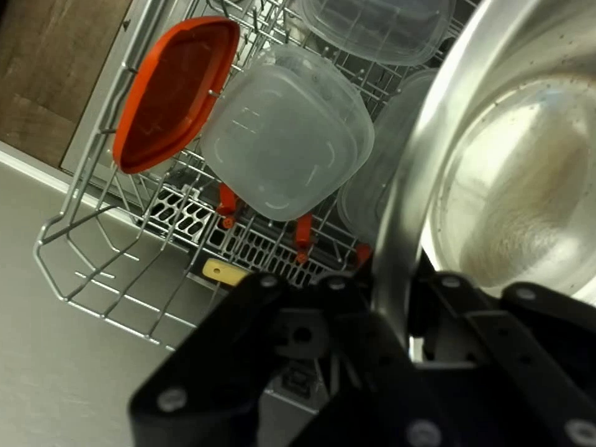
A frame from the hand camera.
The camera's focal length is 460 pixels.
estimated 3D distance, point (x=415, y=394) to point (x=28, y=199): 95.6 centimeters.
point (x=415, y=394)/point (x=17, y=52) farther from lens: Point (x=17, y=52).
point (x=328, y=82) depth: 45.1 centimeters.
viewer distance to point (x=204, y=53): 46.7 centimeters.
